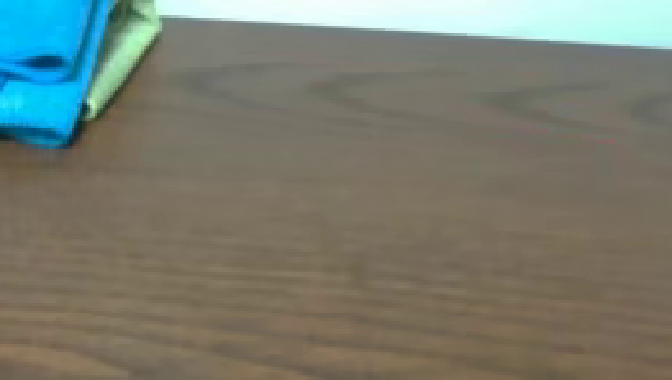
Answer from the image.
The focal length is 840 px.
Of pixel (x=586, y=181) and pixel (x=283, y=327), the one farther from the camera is pixel (x=586, y=181).
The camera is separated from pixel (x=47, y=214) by 16 inches.
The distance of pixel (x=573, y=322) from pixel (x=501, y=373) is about 2 inches.
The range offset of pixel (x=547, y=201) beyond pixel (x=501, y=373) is 4 inches.
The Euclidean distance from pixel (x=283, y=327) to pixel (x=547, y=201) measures 7 inches.
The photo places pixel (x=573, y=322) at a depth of 14 inches.
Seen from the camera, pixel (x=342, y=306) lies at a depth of 14 inches.
